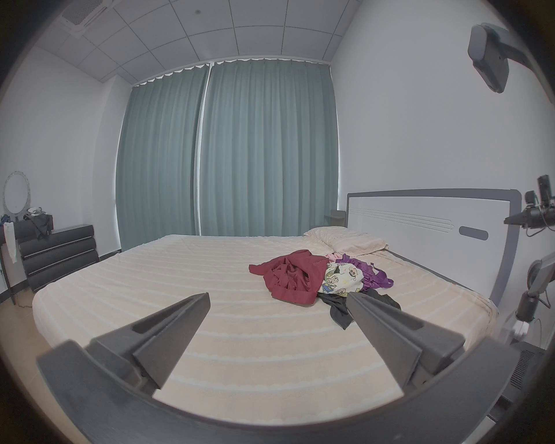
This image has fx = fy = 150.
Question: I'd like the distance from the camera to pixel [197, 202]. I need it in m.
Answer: 1.75

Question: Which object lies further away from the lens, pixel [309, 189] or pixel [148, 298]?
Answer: pixel [309, 189]

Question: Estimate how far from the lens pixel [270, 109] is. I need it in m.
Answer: 1.65

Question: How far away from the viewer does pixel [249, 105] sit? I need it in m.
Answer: 1.62

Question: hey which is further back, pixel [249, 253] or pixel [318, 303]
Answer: pixel [249, 253]

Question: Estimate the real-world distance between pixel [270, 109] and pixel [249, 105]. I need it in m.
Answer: 0.28

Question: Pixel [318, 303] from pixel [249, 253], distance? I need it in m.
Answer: 0.64

